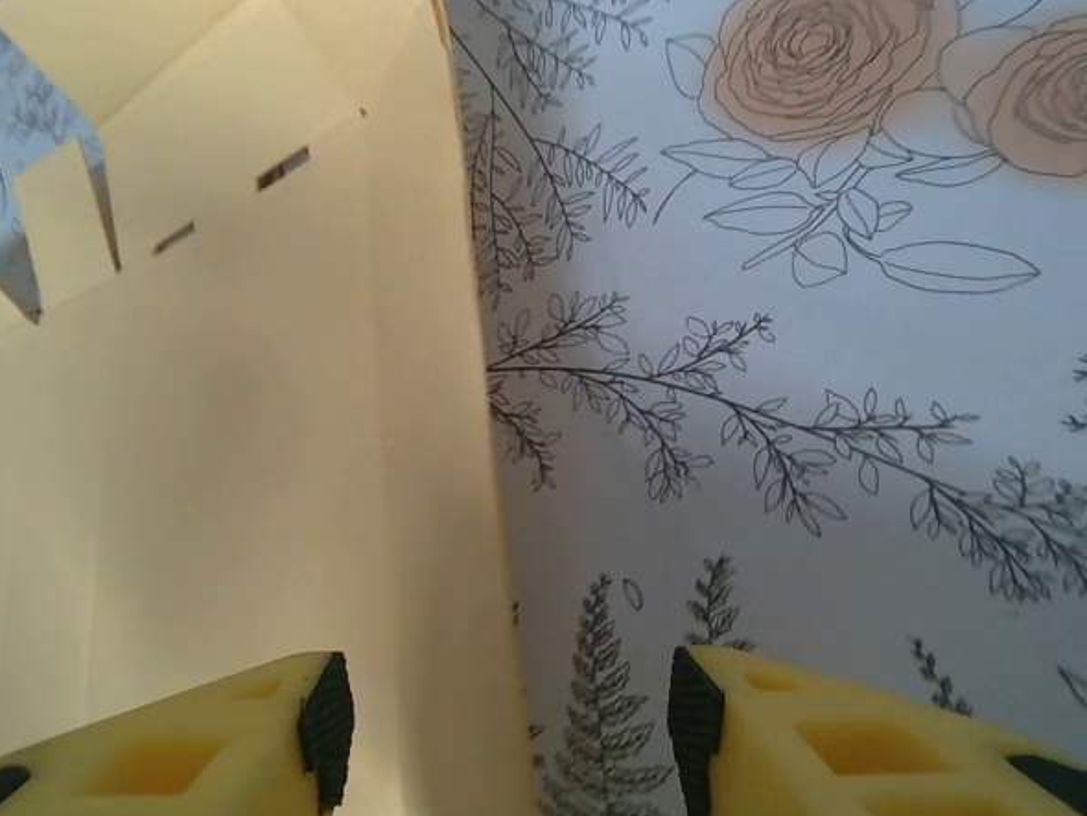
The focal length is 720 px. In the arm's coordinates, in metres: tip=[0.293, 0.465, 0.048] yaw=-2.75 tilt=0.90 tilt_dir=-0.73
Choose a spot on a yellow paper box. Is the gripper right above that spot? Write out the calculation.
Yellow paper box: at (192, 477)
Going straight down, the gripper lands at: (597, 677)
Offset right in the image ≈ -0.096 m
Offset up in the image ≈ 0.045 m
Image right, in the arm's axes = (cos(yaw), sin(yaw)) = (cos(-2.75), sin(-2.75)) = (-0.924, -0.382)
Image up, in the arm's axes = (-sin(yaw), cos(yaw)) = (0.382, -0.924)
Move = offset right × image right + offset up × image up = -0.096 × (-0.924, -0.382) + 0.045 × (0.382, -0.924) = (0.106, -0.005) m
Target = tip + move = (0.293, 0.465) + (0.106, -0.005) = (0.399, 0.460) m
Distance to move = √(0.106² + (-0.005)²) = 0.106 m
Lined up (within 0.02 m)? 0.106 ≥ 0.02, so no
